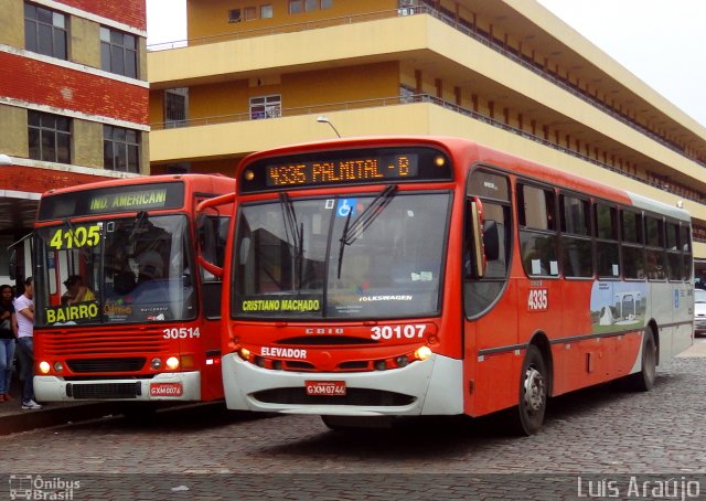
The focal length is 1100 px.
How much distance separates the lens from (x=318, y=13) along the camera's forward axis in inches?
1736

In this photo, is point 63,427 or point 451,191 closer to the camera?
point 451,191

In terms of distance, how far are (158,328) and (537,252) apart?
4379mm

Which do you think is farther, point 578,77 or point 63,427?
point 578,77

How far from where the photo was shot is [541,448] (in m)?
10.5

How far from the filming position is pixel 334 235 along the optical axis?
10016mm

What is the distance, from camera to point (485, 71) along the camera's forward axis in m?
42.6

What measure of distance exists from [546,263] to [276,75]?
109 ft

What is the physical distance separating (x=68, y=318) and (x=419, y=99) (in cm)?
2912

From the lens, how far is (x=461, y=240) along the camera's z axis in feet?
32.1

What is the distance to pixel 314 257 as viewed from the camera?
395 inches

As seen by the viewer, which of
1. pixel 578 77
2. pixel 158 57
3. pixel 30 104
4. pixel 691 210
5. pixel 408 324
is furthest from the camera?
pixel 691 210

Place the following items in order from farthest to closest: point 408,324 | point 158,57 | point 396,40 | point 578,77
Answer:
point 578,77 > point 158,57 > point 396,40 > point 408,324

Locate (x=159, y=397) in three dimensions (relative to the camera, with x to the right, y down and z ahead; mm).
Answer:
(-2210, 1681, 12531)

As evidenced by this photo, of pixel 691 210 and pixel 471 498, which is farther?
pixel 691 210

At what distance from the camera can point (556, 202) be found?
501 inches

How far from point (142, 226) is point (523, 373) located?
15.8 feet

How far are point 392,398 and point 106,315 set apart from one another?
15.0 ft

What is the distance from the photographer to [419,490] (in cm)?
835

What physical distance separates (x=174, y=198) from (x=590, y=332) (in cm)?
540

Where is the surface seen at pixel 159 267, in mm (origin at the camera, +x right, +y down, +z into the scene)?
(-2243, 198, 12719)

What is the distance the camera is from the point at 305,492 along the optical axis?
8344 millimetres

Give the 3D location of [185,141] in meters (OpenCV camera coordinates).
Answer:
(-6.76, -4.40, 44.41)
